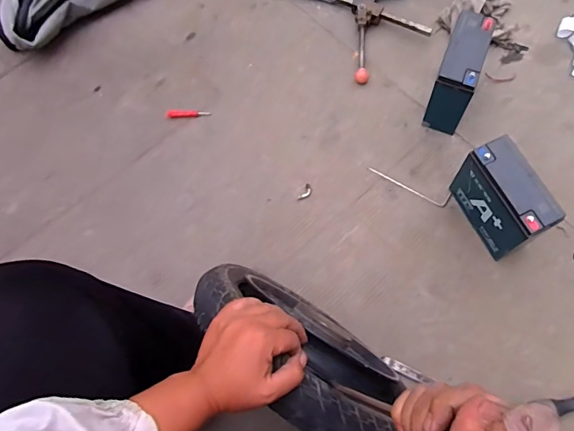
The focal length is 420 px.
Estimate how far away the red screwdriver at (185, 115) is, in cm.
93.1
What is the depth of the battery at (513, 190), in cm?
78.7
